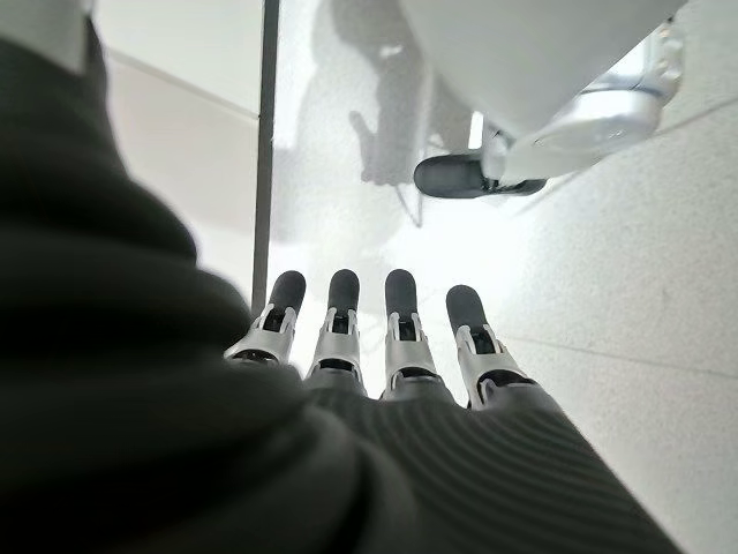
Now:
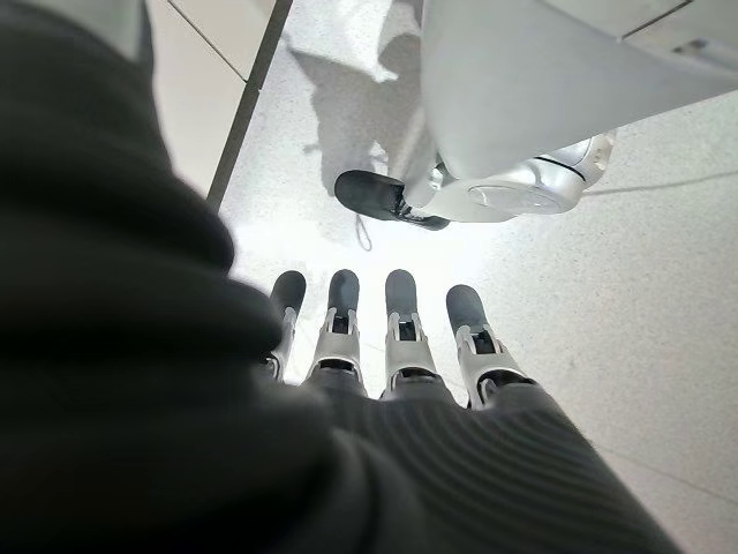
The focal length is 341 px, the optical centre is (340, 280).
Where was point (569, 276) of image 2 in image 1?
[636, 201]
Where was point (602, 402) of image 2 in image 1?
[712, 327]
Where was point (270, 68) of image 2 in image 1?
[278, 96]
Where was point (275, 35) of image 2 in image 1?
[273, 66]
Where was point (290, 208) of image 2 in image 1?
[328, 216]
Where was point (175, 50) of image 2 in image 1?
[193, 118]
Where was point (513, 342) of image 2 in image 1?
[591, 286]
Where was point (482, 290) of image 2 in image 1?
[540, 241]
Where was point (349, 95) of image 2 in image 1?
[355, 93]
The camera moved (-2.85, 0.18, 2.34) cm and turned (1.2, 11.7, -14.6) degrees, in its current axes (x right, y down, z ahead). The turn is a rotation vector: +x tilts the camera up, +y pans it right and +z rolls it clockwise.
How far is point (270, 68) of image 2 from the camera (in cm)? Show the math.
Match in image 1: (278, 96)
Lens distortion: small
Corrected for the turn = (278, 96) rotated by (-1.2, -11.7, 14.6) degrees = (255, 78)
Shift in x = 255 - 270 = -15 px
Pixels from centre = 255 - 340 = -85 px
Depth = (focal length × move right - pixels from centre × move ahead) / shift = (341 × (-2.85) - (-85) × 2.34) / (-15) = (-971.85 - (-198.9)) / (-15) = -772.95 / (-15) = 51.5 cm
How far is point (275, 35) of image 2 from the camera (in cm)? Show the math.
Match in image 1: (273, 66)
Lens distortion: small
Corrected for the turn = (273, 66) rotated by (-1.2, -11.7, 14.6) degrees = (258, 47)
Shift in x = 258 - 275 = -17 px
Pixels from centre = 258 - 340 = -82 px
Depth = (focal length × move right - pixels from centre × move ahead) / shift = (341 × (-2.85) - (-82) × 2.34) / (-17) = (-971.85 - (-191.88)) / (-17) = -779.97 / (-17) = 45.9 cm
